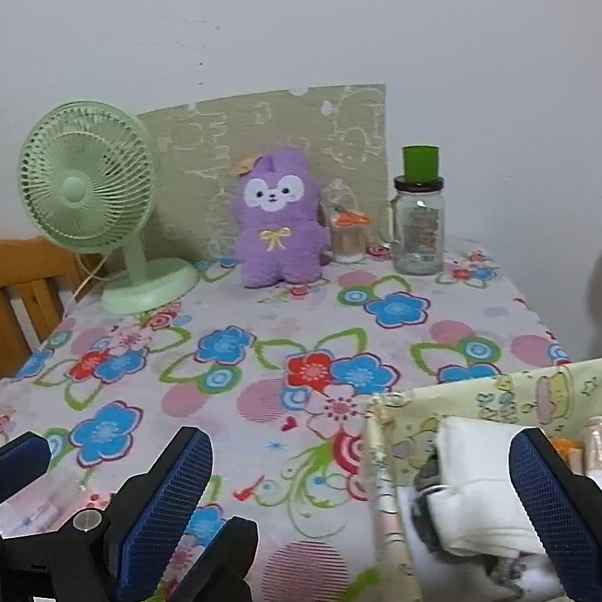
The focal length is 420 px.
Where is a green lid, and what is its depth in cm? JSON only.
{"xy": [421, 158], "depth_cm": 54.0}
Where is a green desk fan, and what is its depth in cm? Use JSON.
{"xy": [88, 170], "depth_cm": 41.9}
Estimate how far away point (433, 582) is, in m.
0.224
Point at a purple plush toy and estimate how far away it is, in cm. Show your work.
Pixel: (281, 241)
Opposite edges: (237, 220), (317, 213)
Size in pixels = √((317 - 237)² + (220 - 213)²) = 80 px
True size ≈ 12.2 cm
Depth = focal length · true size / size in pixels = 420 · 12.2 / 80 = 64.0 cm
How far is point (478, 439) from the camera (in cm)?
22.7
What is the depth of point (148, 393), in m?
0.408
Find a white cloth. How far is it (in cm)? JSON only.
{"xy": [478, 515], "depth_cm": 18.8}
